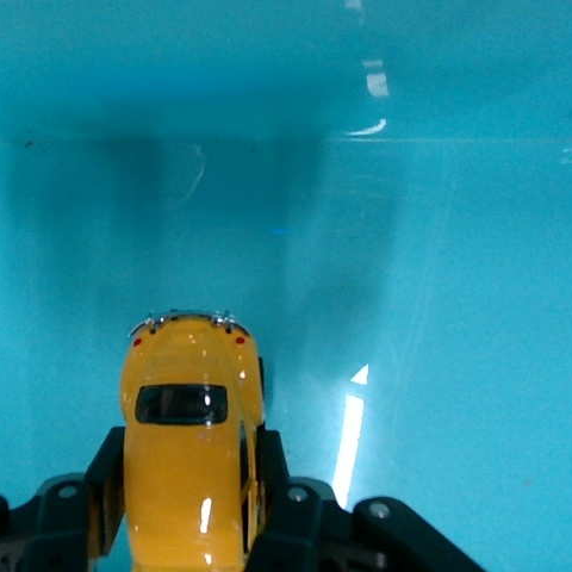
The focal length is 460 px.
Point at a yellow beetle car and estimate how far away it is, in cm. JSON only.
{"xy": [192, 374], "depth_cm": 13.6}
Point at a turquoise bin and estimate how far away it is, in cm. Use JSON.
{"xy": [370, 178], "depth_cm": 15.5}
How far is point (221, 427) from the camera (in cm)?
13.1
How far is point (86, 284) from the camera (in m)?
0.180
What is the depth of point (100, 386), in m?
0.187
